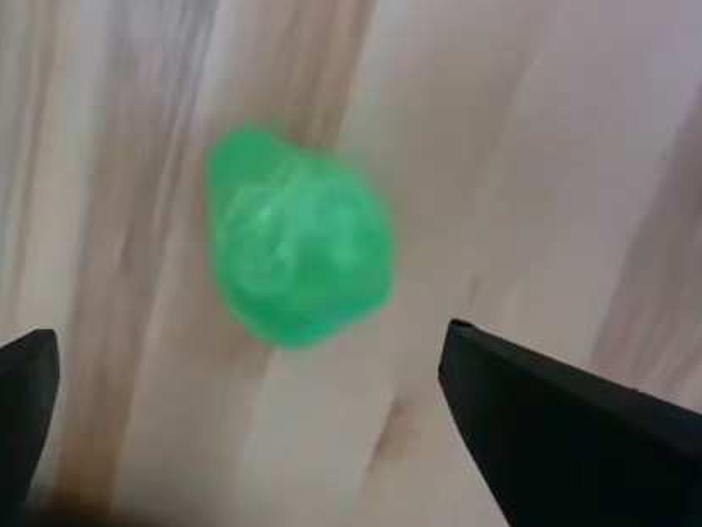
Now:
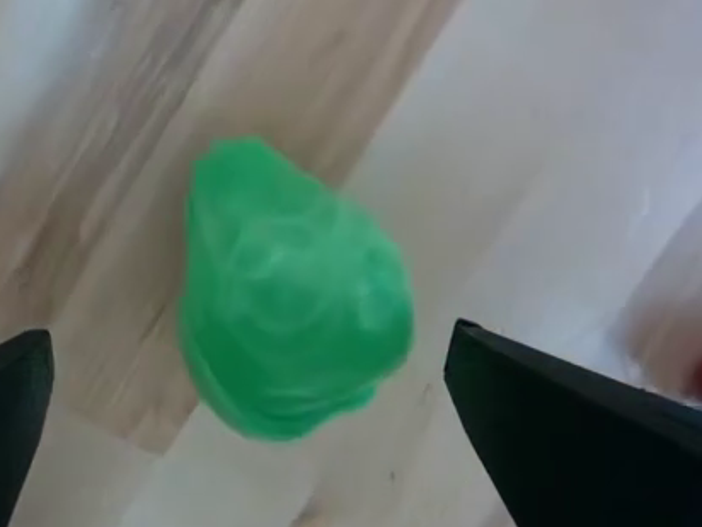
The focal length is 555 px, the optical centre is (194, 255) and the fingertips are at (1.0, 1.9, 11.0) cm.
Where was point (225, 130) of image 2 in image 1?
[228, 127]
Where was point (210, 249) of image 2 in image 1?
[213, 223]
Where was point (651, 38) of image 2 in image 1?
out of view
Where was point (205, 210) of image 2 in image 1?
[210, 194]
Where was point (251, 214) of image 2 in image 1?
[237, 188]
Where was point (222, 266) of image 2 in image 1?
[218, 234]
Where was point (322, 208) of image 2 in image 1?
[285, 170]
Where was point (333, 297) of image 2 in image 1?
[292, 238]
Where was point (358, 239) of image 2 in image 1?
[307, 191]
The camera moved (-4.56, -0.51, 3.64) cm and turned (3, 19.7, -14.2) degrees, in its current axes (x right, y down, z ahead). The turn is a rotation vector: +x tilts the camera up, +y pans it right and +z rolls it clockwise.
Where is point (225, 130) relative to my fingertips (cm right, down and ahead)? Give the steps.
Match in image 1: (228, 127)
Lens distortion: small
Corrected for the turn = (228, 127) rotated by (-3, -19.7, 14.2) degrees = (64, 142)
Shift in x = 64 - 225 = -161 px
Pixels from centre = 64 - 194 = -130 px
Depth = (focal length · move right - pixels from centre · move ahead) / shift = (555 · (-4.56) - (-130) · 3.64) / (-161) = (-2530.8 - (-473.2)) / (-161) = -2057.6 / (-161) = 12.8 cm
Right of the camera = (x - centre x) · depth / focal length = (225 - 194) · 12.8 / 555 = 0.7 cm
Down from the camera = (y - centre y) · depth / focal length = (130 - 255) · 12.8 / 555 = -2.9 cm
Offset = (right, down, depth) - fingertips = (0.7, -2.9, 12.8) - (1.0, 1.9, 11.0) = (-0.3, -4.8, 1.8) cm
Between the fingers? no
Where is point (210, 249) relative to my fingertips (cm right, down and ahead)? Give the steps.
Match in image 1: (213, 223)
Lens distortion: small
Corrected for the turn = (213, 223) rotated by (-3, -19.7, 14.2) degrees = (23, 233)
Shift in x = 23 - 210 = -187 px
Pixels from centre = 23 - 194 = -171 px
Depth = (focal length · move right - pixels from centre · move ahead) / shift = (555 · (-4.56) - (-171) · 3.64) / (-187) = (-2530.8 - (-622.44)) / (-187) = -1908.36 / (-187) = 10.2 cm
Right of the camera = (x - centre x) · depth / focal length = (210 - 194) · 10.2 / 555 = 0.3 cm
Down from the camera = (y - centre y) · depth / focal length = (249 - 255) · 10.2 / 555 = -0.1 cm
Offset = (right, down, depth) - fingertips = (0.3, -0.1, 10.2) - (1.0, 1.9, 11.0) = (-0.7, -2.0, -0.8) cm
Between the fingers? no
